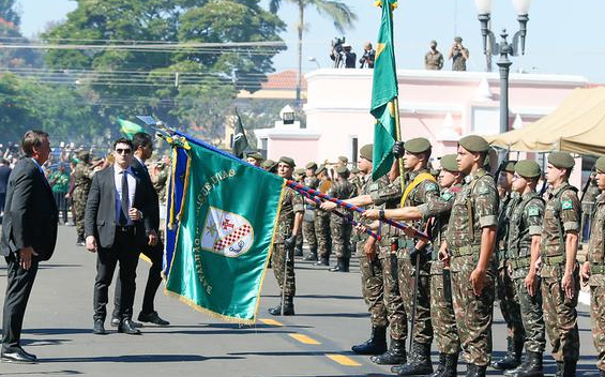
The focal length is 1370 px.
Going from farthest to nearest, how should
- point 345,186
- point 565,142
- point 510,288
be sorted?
point 345,186 > point 565,142 > point 510,288

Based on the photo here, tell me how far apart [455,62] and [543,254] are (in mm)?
33451

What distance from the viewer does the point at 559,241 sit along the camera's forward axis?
12.0 m

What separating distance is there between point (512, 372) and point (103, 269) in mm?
4518

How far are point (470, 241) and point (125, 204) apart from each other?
180 inches

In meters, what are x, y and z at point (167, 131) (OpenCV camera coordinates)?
(-1.23, -0.52, 12.49)

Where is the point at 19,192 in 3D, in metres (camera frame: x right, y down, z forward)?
(-2.51, 0.03, 12.16)

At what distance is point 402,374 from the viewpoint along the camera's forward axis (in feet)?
39.2

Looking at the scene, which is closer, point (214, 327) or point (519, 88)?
point (214, 327)

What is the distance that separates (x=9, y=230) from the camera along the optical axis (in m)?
12.1

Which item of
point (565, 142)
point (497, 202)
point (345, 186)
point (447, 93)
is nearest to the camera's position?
point (497, 202)

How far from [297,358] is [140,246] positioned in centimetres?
258

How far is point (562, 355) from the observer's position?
11.6 m

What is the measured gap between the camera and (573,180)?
131 ft

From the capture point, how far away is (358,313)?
17.3 metres

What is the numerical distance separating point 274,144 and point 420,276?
33.4m

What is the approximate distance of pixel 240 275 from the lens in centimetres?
1255

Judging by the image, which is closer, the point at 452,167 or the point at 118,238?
the point at 452,167

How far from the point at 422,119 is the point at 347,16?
1436 inches

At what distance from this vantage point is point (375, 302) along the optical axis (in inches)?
522

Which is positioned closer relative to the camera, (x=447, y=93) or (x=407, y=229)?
(x=407, y=229)

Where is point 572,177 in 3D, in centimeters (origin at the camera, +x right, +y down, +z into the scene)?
(794, -33, 4039)

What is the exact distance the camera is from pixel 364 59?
44.4m
